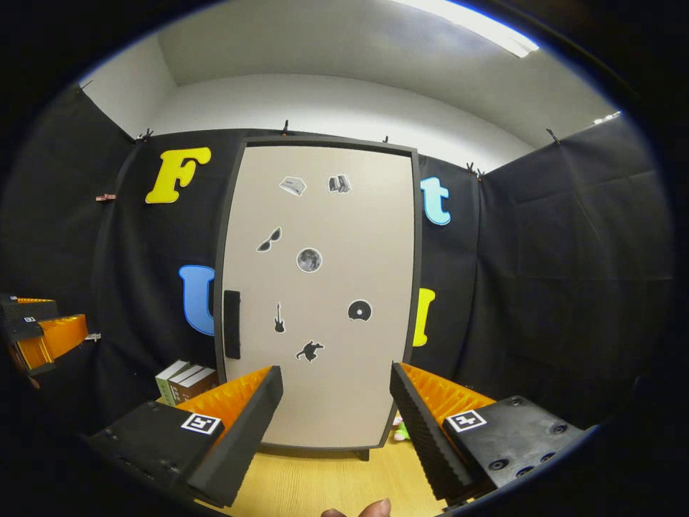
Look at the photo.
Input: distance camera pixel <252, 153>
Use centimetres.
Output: About 42.7 centimetres from the camera.
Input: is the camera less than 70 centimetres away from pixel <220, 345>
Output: Yes
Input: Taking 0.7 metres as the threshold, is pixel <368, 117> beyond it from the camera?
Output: Yes
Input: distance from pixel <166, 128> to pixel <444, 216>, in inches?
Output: Around 60.6 inches.
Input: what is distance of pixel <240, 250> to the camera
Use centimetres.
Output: It's 40.5 centimetres away.
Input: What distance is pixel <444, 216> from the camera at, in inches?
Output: Estimated at 42.7 inches.
